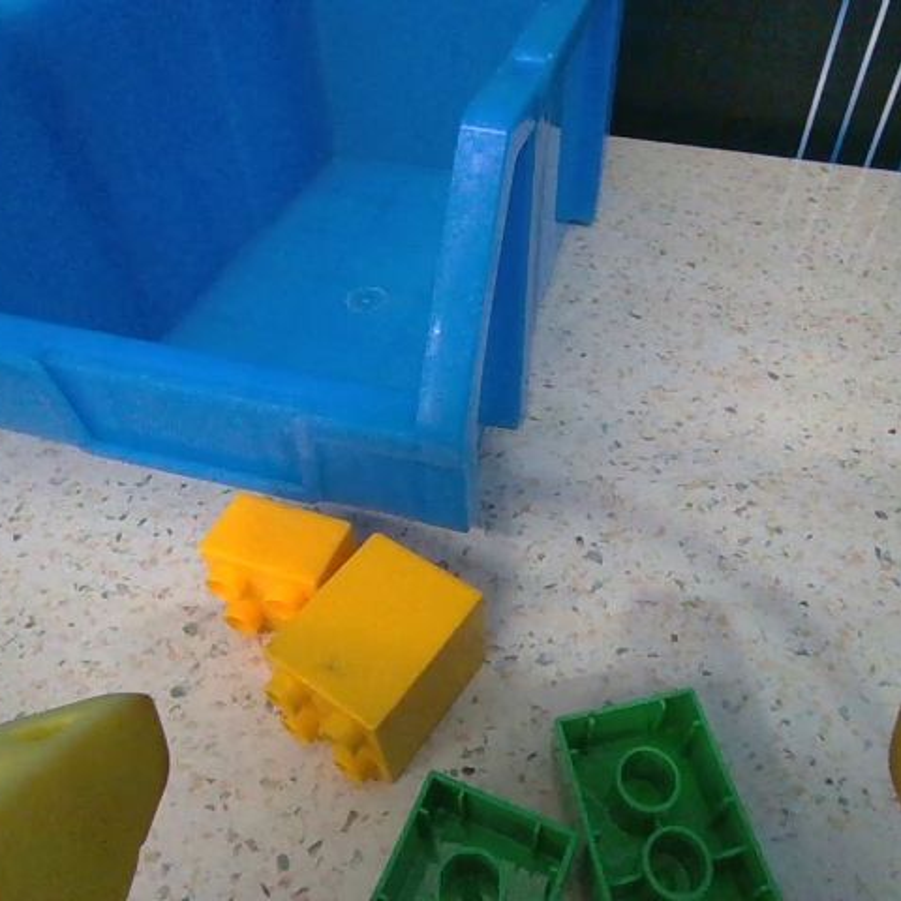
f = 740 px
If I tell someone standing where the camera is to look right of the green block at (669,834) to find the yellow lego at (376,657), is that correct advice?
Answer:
no
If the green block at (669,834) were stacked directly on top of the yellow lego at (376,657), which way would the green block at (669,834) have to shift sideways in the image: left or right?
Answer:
left
